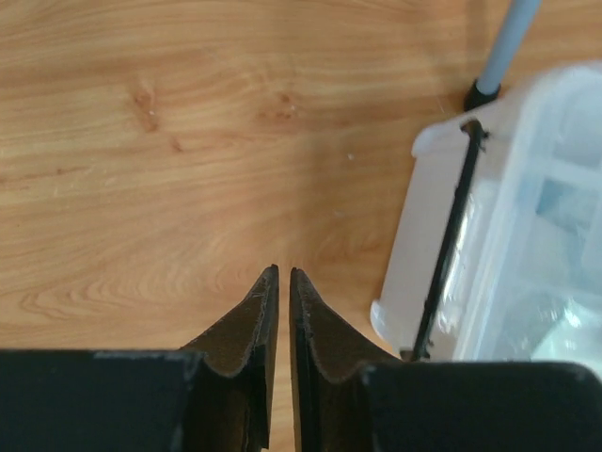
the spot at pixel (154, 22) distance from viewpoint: 10.0 inches
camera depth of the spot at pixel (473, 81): 11.3 inches
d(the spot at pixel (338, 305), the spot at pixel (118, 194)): 6.6 inches
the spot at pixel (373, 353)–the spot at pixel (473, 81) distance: 10.5 inches
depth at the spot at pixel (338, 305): 11.4 inches
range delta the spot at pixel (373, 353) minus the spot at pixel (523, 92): -3.5 inches
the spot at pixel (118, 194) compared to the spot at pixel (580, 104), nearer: the spot at pixel (580, 104)
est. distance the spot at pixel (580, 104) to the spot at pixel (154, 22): 9.4 inches
